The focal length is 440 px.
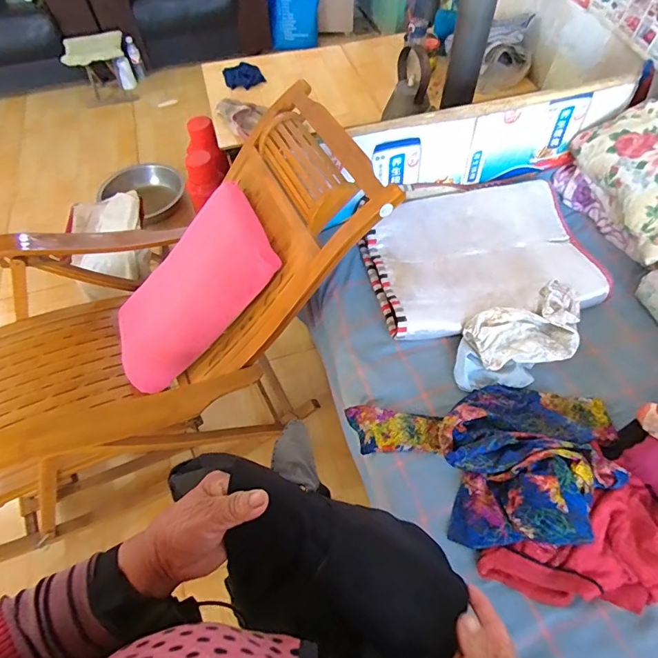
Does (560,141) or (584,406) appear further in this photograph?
(560,141)

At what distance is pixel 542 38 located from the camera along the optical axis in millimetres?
1528

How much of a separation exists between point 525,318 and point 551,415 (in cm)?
20.1

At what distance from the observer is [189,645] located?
300 mm

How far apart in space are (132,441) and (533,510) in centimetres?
79.3

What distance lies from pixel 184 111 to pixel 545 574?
2.63 metres

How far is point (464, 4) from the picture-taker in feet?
3.70

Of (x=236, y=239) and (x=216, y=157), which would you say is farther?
(x=216, y=157)

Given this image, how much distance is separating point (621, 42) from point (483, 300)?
3.228 feet

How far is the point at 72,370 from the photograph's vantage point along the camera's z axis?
1.14 metres

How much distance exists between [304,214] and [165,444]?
612mm

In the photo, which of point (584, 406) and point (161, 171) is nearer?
point (584, 406)

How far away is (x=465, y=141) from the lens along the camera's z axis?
106.2 centimetres

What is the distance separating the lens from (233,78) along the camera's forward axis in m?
1.64

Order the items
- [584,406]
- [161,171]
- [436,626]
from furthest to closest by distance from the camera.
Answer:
[161,171] → [584,406] → [436,626]

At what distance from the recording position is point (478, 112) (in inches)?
40.38

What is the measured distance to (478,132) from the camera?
41.47 inches

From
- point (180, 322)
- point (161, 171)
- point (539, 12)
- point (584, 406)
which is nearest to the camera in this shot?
point (584, 406)

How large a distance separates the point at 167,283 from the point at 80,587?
79.4 centimetres

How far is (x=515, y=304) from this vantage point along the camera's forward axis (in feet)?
3.14

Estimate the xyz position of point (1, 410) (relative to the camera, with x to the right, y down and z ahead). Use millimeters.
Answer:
(-796, 199, 1060)

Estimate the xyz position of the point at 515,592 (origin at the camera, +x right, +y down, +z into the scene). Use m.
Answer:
(0.305, 0.430, 0.713)

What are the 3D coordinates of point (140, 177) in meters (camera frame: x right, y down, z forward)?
(-0.815, -0.654, 1.882)
